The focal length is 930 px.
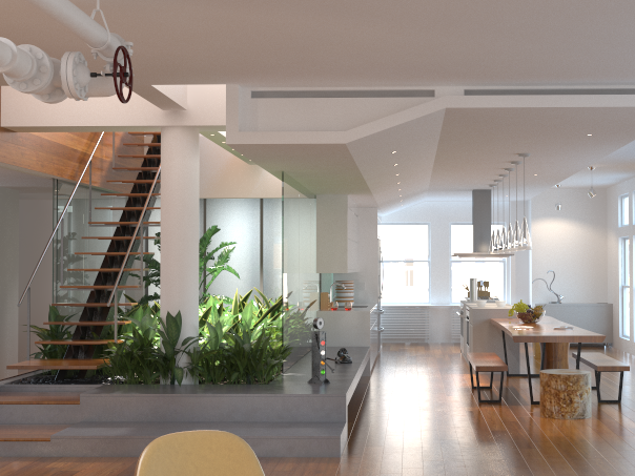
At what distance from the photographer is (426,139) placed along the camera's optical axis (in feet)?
26.7

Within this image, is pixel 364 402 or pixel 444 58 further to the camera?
pixel 364 402

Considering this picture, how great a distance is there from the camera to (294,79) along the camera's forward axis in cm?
671

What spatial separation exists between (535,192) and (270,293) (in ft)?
15.7

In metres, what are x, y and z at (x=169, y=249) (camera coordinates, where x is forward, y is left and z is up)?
(8.11, 1.26, -0.10)

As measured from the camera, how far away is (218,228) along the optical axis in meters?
11.5

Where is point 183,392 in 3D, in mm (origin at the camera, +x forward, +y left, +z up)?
(7495, 1057, -1226)

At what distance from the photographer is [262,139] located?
6.89 m

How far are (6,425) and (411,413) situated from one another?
3.48 meters

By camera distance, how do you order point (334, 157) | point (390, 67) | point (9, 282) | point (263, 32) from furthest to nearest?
point (9, 282) > point (334, 157) > point (390, 67) > point (263, 32)

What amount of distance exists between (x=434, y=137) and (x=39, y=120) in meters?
3.41

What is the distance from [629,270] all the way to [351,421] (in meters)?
7.57

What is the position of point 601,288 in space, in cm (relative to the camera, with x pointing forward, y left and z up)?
(1575, -490, -87)

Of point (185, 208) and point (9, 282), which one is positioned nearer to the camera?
point (185, 208)

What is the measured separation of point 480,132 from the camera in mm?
8012

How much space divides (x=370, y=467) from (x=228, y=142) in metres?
2.54

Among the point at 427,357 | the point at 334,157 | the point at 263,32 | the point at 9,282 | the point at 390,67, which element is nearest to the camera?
the point at 263,32

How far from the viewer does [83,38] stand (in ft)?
13.8

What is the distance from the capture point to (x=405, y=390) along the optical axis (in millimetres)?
10216

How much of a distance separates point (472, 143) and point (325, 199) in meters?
3.30

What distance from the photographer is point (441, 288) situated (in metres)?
16.6

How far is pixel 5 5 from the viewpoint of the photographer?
493cm
